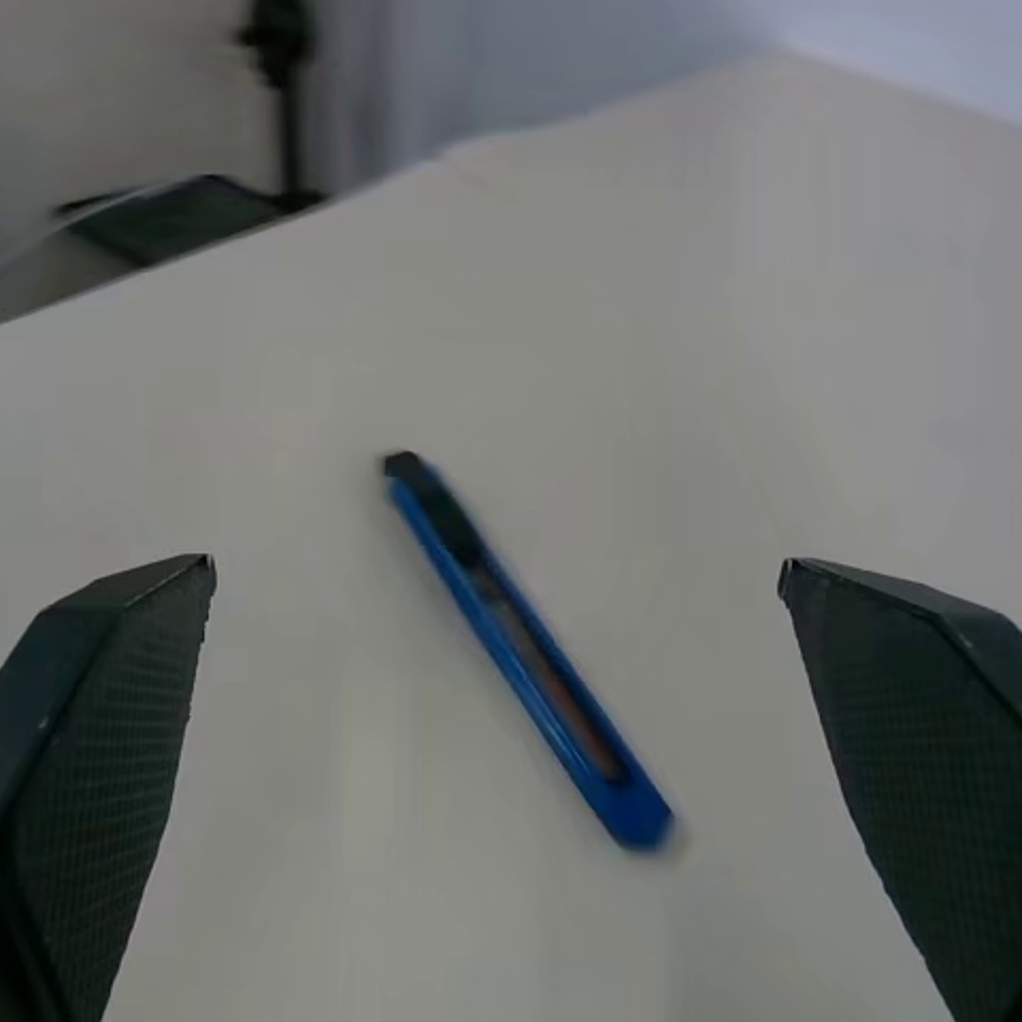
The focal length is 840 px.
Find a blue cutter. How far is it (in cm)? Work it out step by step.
Location: (526, 650)
Edges: (498, 668), (547, 634)
Size in pixels = √((547 - 498)² + (668 - 634)²) = 60 px
True size ≈ 1.4 cm
Depth = focal length · true size / size in pixels = 840 · 1.4 / 60 = 19.6 cm
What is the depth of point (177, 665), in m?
0.089
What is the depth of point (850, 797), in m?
0.089
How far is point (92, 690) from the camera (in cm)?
6.7
